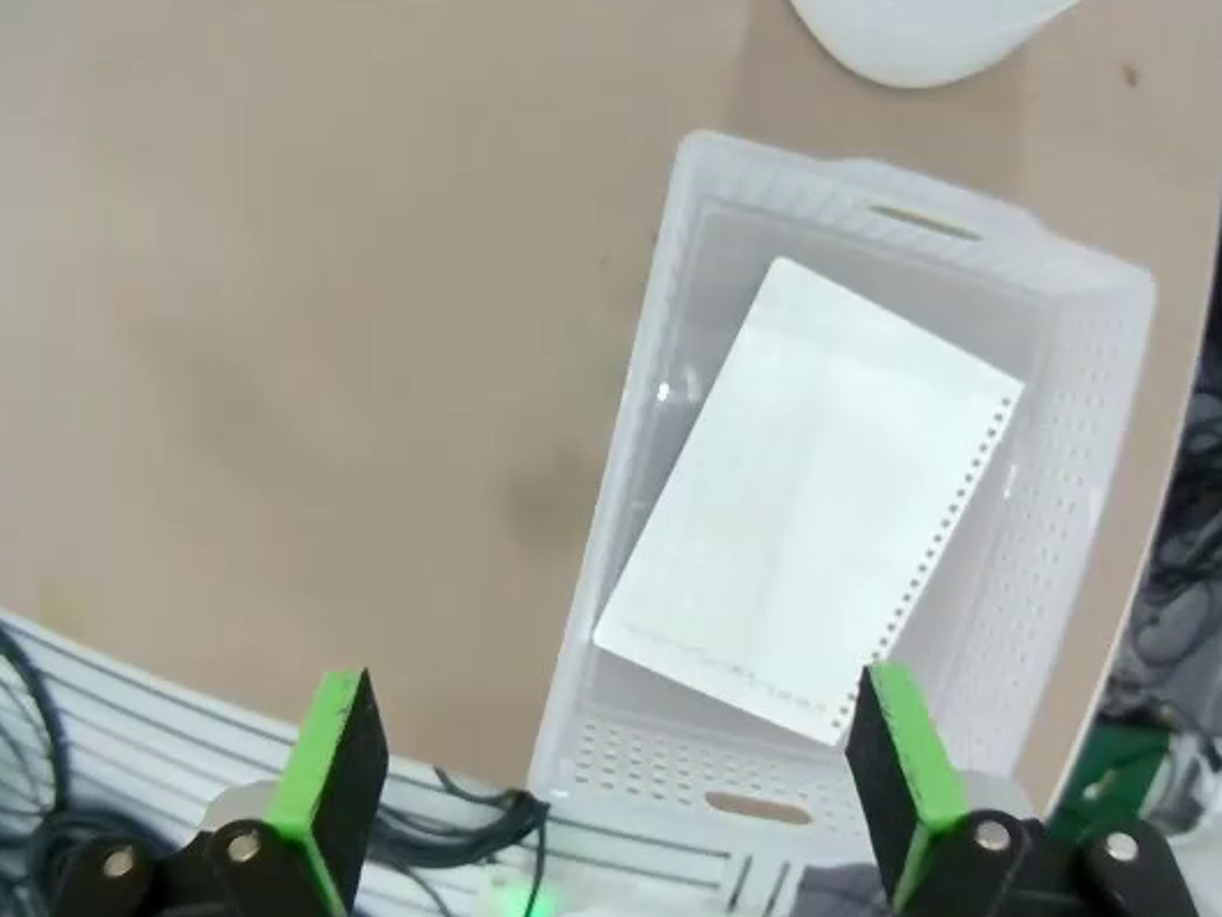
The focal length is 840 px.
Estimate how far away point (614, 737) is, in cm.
40.2
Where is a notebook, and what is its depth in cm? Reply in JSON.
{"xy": [841, 448], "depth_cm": 39.6}
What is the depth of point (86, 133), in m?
0.385
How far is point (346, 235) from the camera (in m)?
0.391
